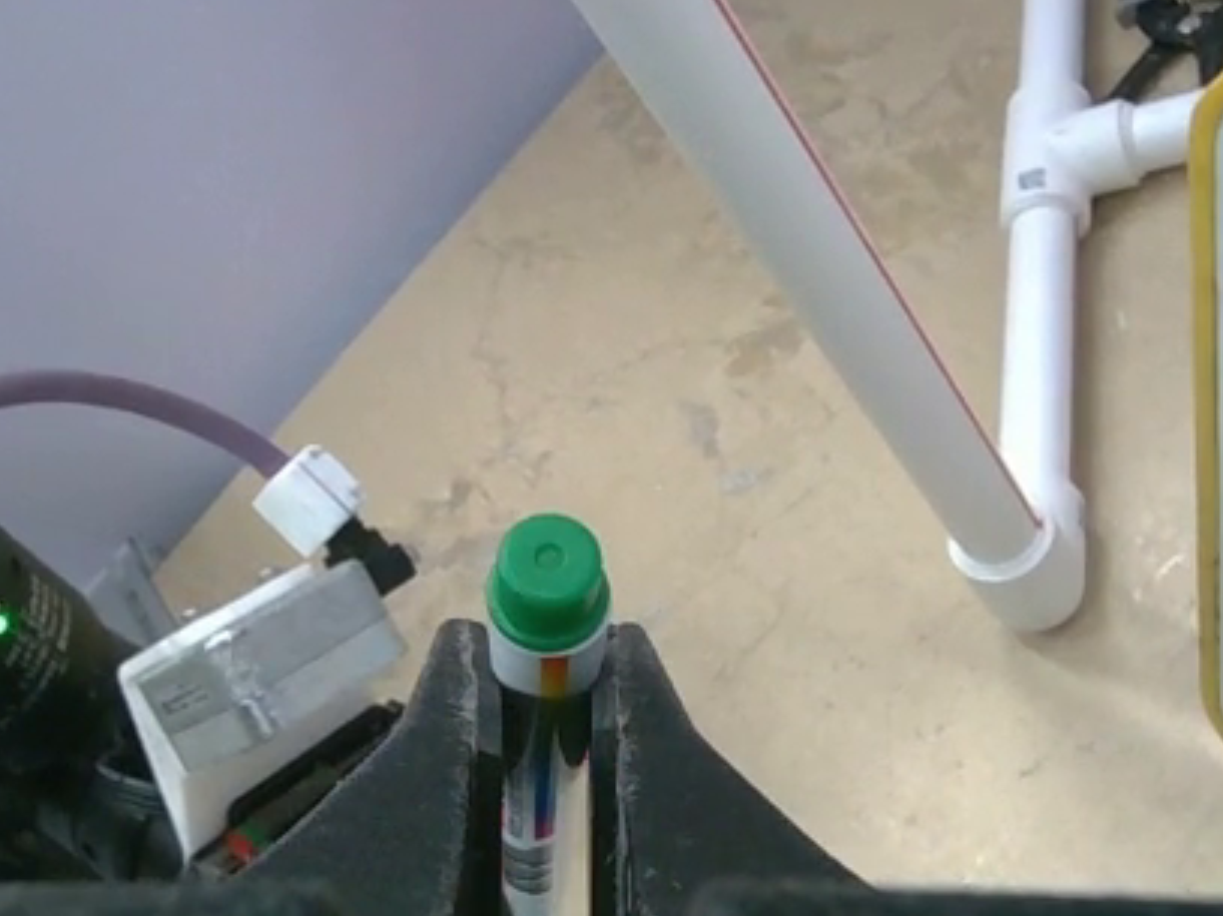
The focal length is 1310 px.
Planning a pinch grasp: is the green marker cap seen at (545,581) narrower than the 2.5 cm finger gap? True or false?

True.

